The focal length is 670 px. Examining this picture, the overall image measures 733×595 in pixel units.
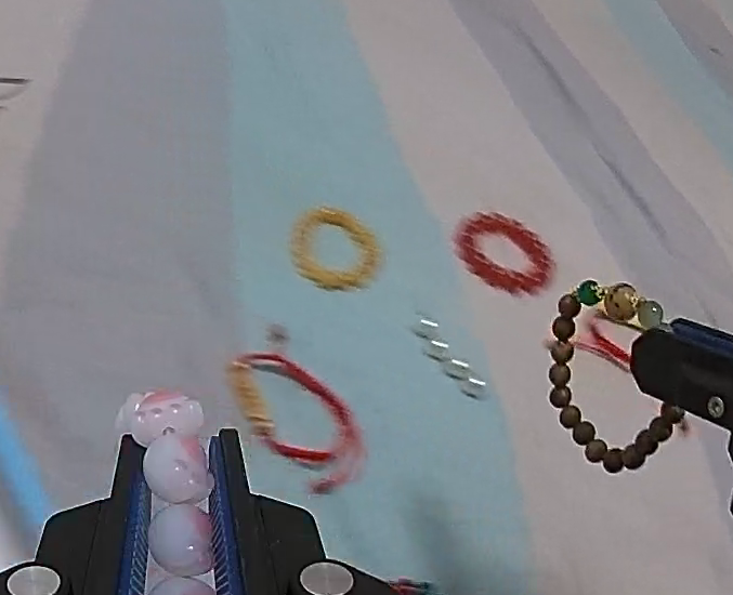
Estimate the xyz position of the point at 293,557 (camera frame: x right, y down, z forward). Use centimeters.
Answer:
(-0.9, 3.6, 8.7)

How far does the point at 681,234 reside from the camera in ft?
1.792

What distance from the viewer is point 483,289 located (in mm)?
440

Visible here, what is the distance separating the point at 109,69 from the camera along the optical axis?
0.537m

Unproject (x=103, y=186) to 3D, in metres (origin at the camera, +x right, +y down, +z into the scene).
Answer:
(-0.179, -0.078, 0.430)

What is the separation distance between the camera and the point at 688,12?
97.5cm

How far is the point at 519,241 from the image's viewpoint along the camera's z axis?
48.3cm

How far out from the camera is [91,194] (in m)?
0.422

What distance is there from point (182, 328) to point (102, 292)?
0.054 metres

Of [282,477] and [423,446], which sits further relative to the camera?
[423,446]

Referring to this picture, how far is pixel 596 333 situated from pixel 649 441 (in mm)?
256

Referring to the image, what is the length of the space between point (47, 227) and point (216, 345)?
0.144 metres

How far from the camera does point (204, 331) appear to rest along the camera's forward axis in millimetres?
365

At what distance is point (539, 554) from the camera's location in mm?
325

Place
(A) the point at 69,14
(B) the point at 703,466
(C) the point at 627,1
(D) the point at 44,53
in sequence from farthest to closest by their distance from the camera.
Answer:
(C) the point at 627,1
(A) the point at 69,14
(D) the point at 44,53
(B) the point at 703,466

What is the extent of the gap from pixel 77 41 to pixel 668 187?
585 mm

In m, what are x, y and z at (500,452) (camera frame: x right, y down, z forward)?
(0.077, 0.084, 0.359)

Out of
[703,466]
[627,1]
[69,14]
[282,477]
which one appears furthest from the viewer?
[627,1]

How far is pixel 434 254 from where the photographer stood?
453 mm

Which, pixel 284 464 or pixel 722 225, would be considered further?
pixel 722 225

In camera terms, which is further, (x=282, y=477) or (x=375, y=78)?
(x=375, y=78)

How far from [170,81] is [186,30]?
106 mm

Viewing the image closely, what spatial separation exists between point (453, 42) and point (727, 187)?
1.103 ft
